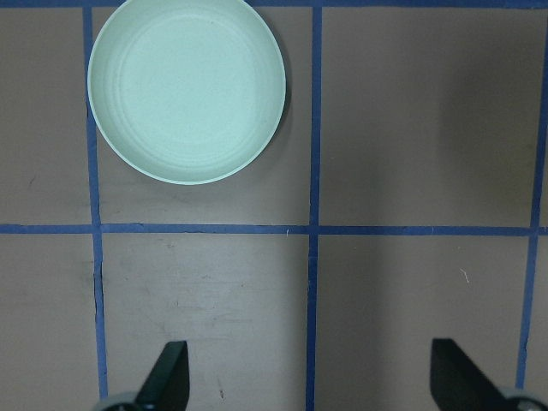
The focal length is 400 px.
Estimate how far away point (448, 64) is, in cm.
41.8
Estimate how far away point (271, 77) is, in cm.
41.1
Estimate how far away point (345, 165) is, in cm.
43.2
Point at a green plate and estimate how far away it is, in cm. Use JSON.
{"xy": [187, 74], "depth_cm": 42.0}
